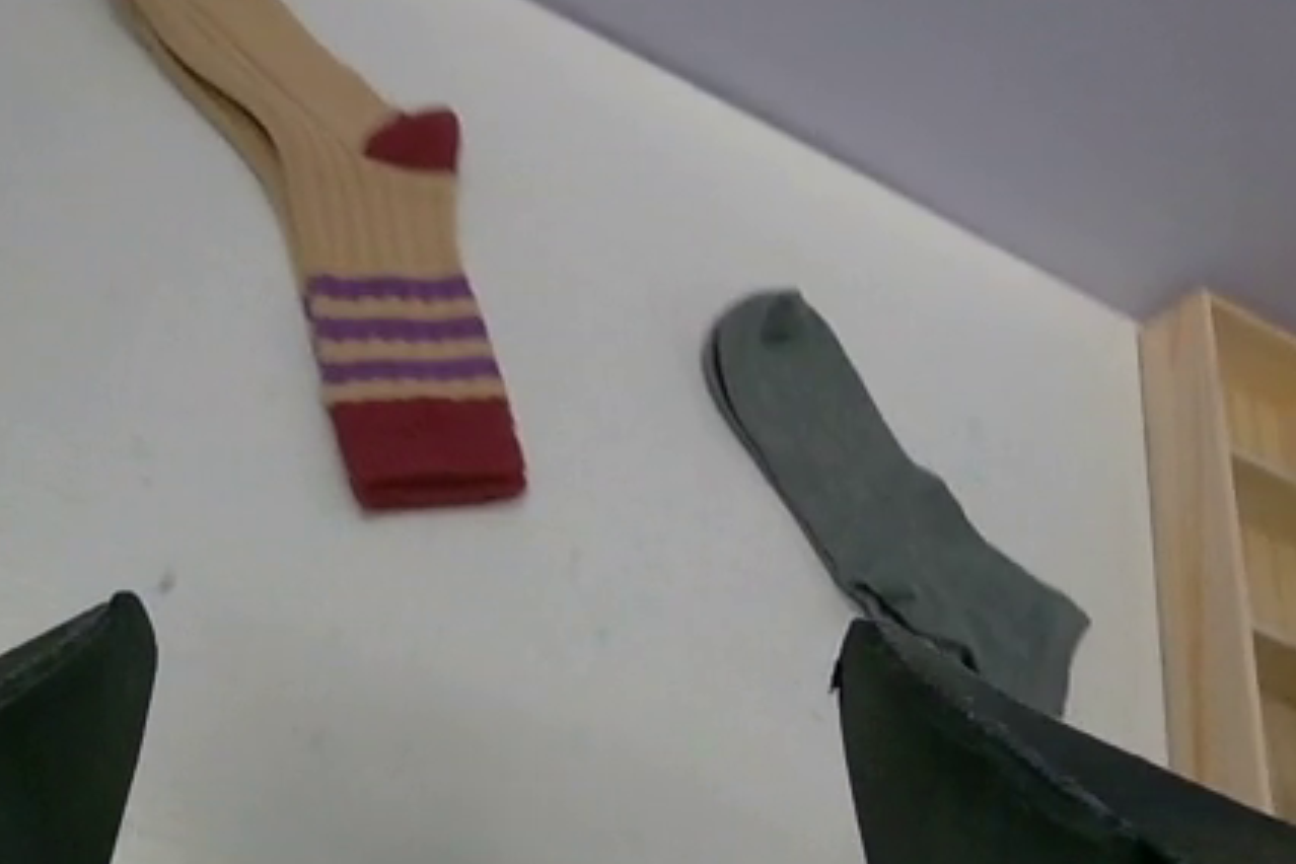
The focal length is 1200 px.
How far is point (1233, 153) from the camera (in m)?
0.63
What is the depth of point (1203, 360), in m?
0.68
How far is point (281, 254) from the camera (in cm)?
51.1
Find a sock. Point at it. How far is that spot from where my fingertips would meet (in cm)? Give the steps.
Where the fingertips would meet: pixel (495, 639), depth ≈ 14.9 cm
Sock: pixel (883, 518), depth ≈ 57.6 cm
Forward = object depth − fingertip depth = 57.6 − 14.9 = 42.7 cm
Right of the fingertips ≈ 17.1 cm
Down from the fingertips ≈ -0.8 cm
Total distance = √(forward² + right² + down²) = √(42.7² + 17.1² + (-0.8)²) = 46.0 cm
